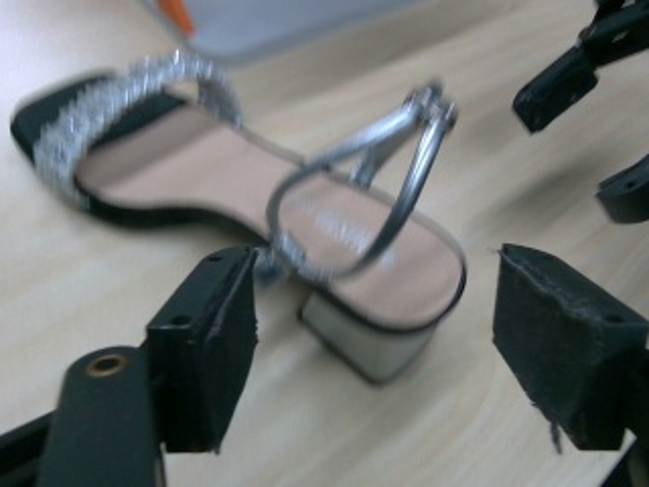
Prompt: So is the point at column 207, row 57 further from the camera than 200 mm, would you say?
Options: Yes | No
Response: Yes

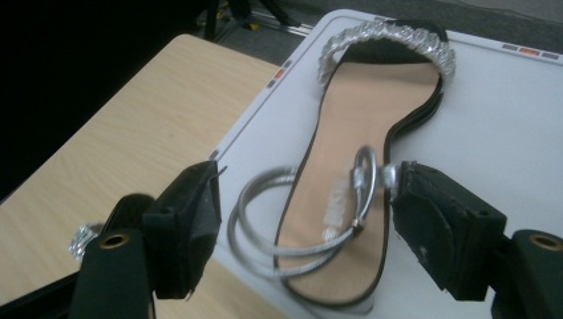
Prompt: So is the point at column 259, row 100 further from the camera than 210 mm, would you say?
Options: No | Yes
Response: Yes

